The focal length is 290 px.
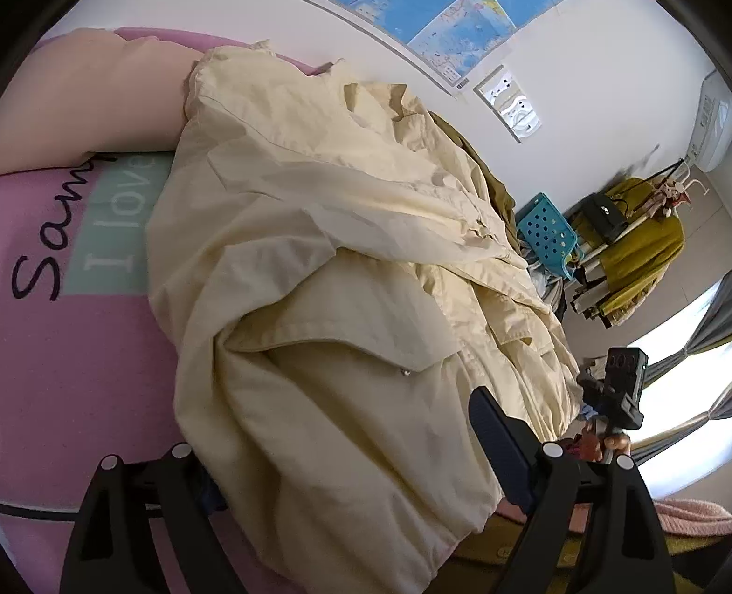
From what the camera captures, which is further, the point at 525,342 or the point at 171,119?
the point at 525,342

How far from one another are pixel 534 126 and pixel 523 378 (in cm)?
61.8

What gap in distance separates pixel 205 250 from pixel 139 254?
0.06 m

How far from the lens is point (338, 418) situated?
0.08 metres

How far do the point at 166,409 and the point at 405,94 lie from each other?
0.48 metres

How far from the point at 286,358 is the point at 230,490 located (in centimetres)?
4.6

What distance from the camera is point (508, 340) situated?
239 millimetres

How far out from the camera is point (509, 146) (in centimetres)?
56.5

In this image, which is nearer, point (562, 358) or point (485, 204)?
point (562, 358)

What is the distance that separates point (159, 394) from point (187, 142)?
0.449 ft

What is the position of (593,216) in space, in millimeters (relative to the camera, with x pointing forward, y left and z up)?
(856, -911, 340)

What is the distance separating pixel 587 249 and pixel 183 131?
4.212 ft

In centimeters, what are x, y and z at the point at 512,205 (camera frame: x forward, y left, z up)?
(50.0, -29.0, 18.5)

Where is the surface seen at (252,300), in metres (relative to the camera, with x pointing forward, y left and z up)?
(0.079, 0.033, -0.001)

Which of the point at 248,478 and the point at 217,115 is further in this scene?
the point at 217,115

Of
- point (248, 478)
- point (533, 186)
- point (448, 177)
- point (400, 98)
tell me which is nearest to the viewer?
point (248, 478)

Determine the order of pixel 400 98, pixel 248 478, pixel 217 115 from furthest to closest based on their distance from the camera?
pixel 400 98 > pixel 217 115 > pixel 248 478

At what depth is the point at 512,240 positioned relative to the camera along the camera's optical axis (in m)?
0.50

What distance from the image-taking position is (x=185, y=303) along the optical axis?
86mm

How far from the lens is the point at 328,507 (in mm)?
63

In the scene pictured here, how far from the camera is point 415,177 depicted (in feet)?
0.86

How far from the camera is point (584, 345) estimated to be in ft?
4.75

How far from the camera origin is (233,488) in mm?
64
